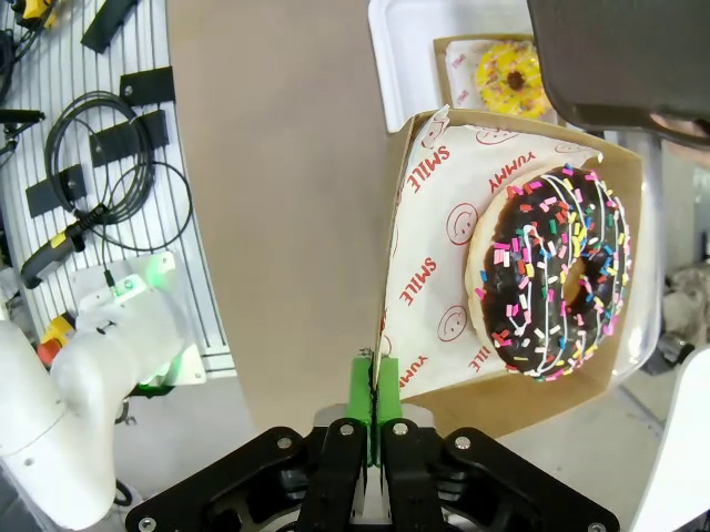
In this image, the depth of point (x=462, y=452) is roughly 9.1 cm.
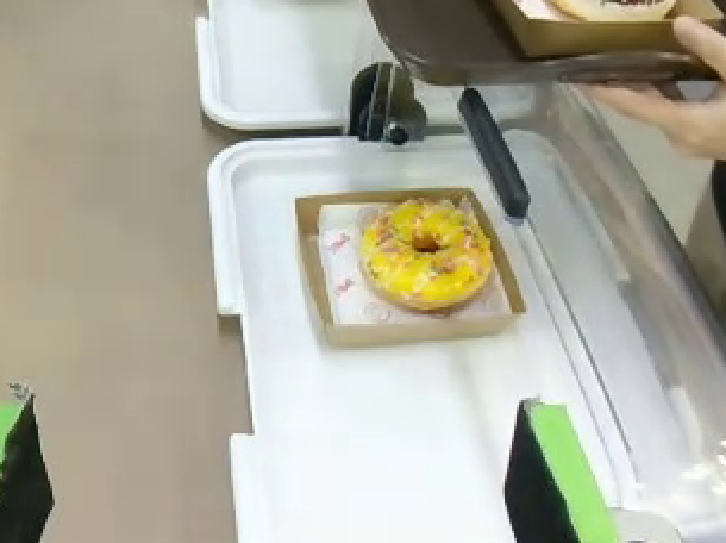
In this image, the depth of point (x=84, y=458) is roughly 50.6 cm.
